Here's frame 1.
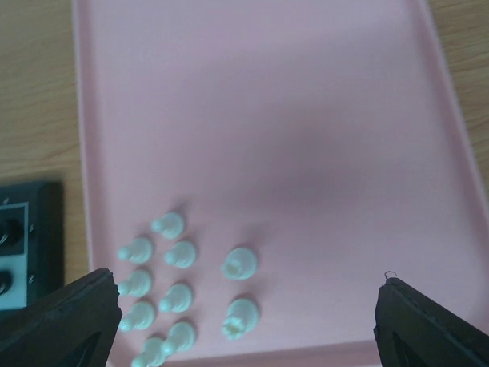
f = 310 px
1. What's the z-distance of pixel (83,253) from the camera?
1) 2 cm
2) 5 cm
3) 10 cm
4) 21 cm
4
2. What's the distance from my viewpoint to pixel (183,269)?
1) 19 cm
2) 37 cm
1
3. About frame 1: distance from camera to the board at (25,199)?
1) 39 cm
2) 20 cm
2
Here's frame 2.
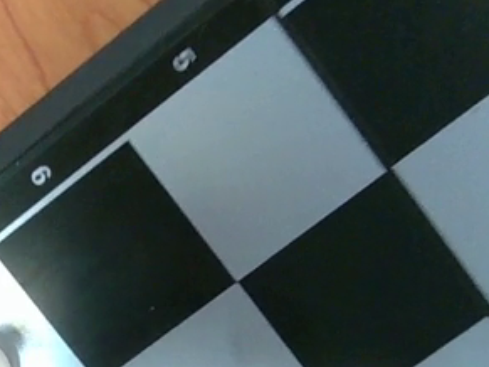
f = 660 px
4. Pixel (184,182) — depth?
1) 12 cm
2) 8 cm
1
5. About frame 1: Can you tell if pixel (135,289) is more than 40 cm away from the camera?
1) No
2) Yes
1
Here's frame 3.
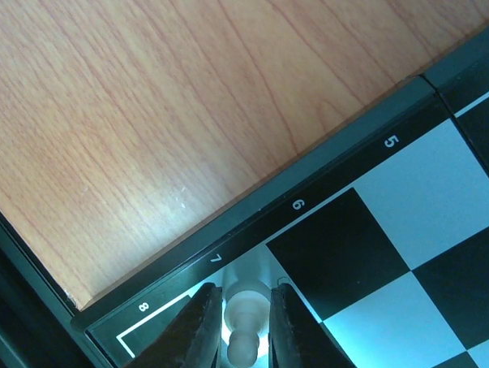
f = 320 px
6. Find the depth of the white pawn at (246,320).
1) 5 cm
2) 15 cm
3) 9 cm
3
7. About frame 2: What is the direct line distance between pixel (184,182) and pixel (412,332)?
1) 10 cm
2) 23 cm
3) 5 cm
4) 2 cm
3
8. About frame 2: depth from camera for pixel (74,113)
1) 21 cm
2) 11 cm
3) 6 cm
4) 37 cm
2
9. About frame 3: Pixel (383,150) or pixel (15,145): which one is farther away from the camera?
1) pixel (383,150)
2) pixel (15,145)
2
